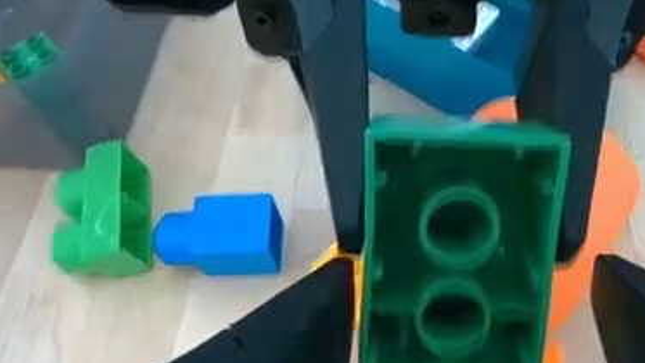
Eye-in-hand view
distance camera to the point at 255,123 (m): 0.350
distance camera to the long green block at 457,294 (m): 0.097
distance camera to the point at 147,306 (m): 0.299
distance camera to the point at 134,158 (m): 0.321
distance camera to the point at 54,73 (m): 0.281
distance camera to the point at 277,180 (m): 0.328
